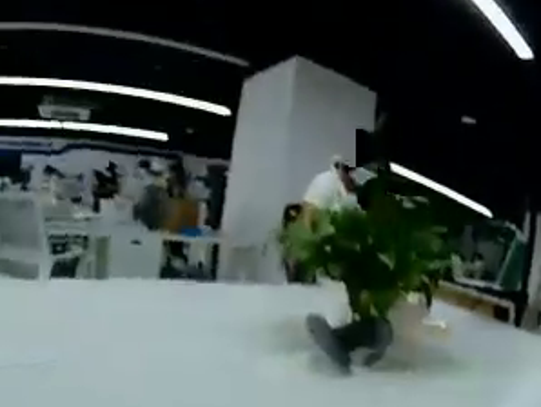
Prompt: At what distance from the camera does the surface at (191, 217) appear in feet? No need to be exact. Tell me briefly.
Response: 10 feet from the camera.

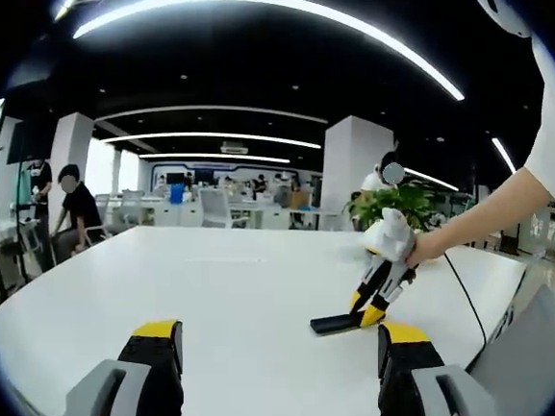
Prompt: At what distance from the camera does the potted plant at pixel (402, 205) appear in feet? No need to be exact. Tell me briefly.
Response: 2 feet from the camera.

